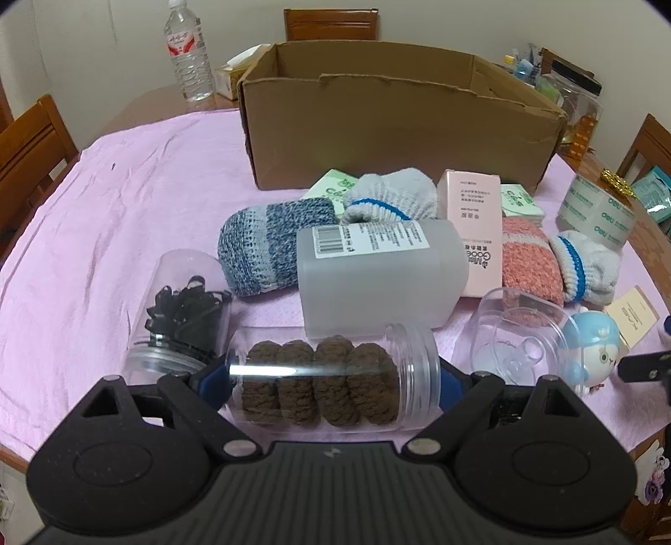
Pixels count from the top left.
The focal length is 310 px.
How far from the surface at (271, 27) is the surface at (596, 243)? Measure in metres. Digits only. 1.324
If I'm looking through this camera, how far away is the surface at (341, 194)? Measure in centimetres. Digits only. 22.9
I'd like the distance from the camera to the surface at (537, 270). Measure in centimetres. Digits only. 16.7
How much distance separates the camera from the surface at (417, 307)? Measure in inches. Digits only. 6.0
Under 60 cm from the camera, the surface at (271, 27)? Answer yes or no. no
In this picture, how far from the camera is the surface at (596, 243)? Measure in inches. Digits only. 7.7
